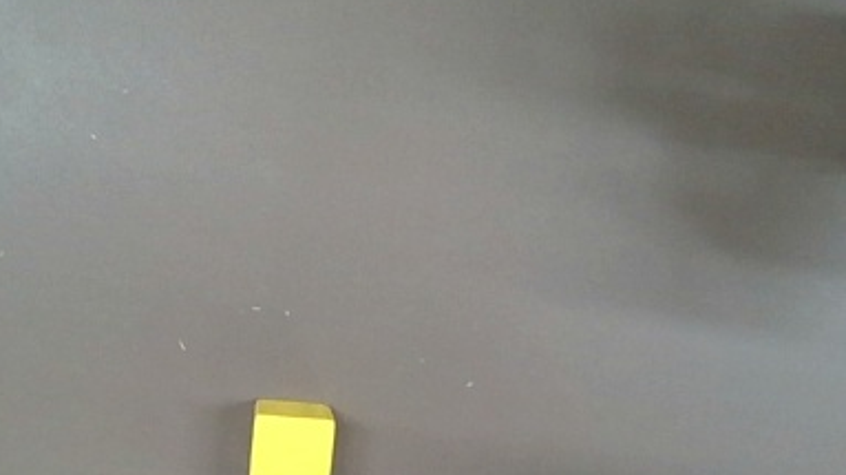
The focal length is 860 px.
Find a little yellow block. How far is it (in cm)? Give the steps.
Position in the image: (297, 431)
Edge pixels: (253, 445), (333, 452)
Apparent size = sqrt((333 - 253)**2 + (452 - 445)**2) = 80 px
True size ~ 4.9 cm
Distance from the camera = focal length * true size / apparent size = 860 * 4.9 / 80 = 52.7 cm
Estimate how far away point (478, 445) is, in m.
0.58
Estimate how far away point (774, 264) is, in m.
0.57
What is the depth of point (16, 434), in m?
0.57
